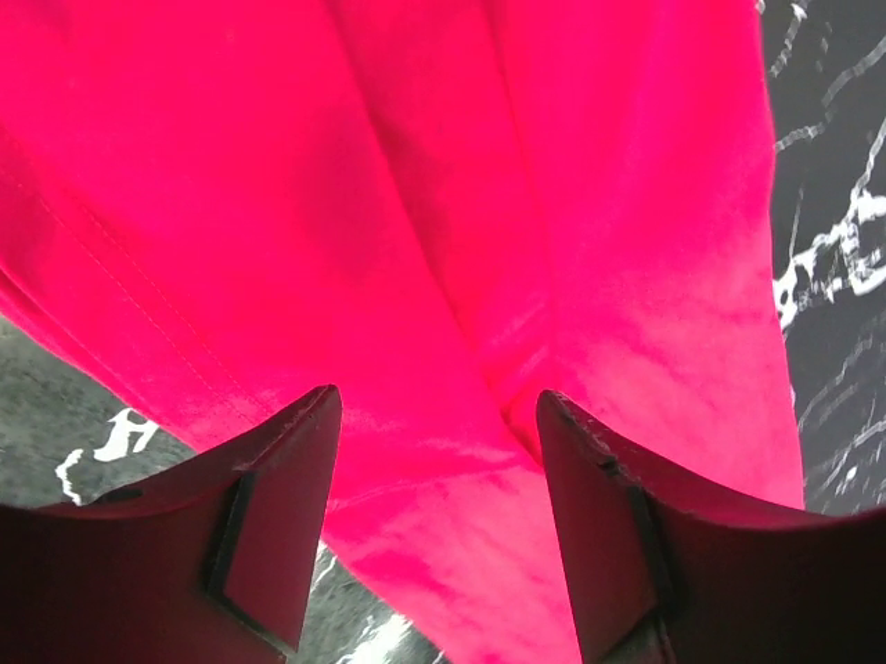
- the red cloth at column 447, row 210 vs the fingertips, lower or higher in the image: Higher.
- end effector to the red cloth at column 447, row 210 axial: 61 mm.
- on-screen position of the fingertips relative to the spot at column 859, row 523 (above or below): Above.
